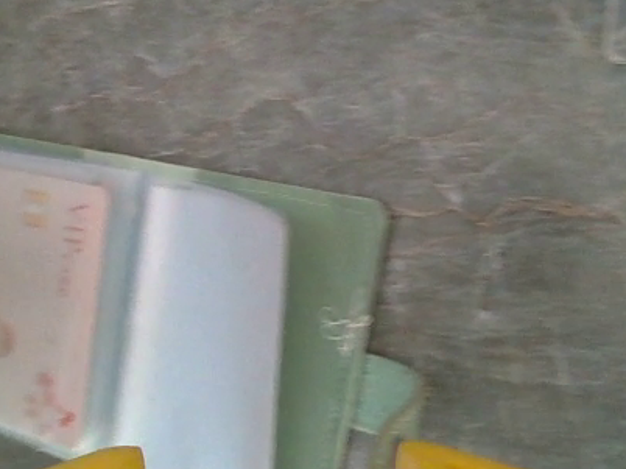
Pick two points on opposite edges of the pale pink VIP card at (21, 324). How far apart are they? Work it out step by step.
True size ≈ 8.8 cm
Opposite edges: (11, 428), (37, 174)
Size in pixels = √((37 - 11)² + (428 - 174)²) = 255 px
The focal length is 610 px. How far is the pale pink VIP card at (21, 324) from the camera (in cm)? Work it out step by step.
Depth = focal length × true size / size in pixels = 610 × 8.8 / 255 = 21.1 cm
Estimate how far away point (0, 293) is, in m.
0.212
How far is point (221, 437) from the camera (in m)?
0.177
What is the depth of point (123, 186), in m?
0.186
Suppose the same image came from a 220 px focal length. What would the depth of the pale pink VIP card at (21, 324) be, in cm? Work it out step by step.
Depth = focal length × true size / size in pixels = 220 × 8.8 / 255 = 7.6 cm
